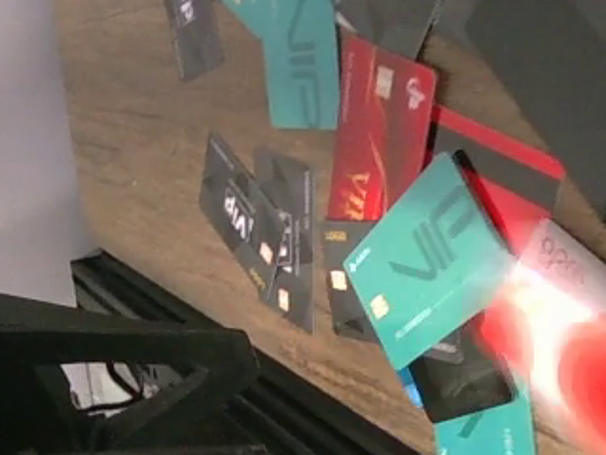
[request] If I put my fingers on the left side of the teal card near (436, 262), from the camera's view, are they between the teal card near (436, 262) and the thin card near (237, 207)?
[reply] Yes.
[request] Would the left-right distance between the thin card near (237, 207) and the teal card near (436, 262) start shrinking if the thin card near (237, 207) rolled toward the left of the picture?
[reply] No.
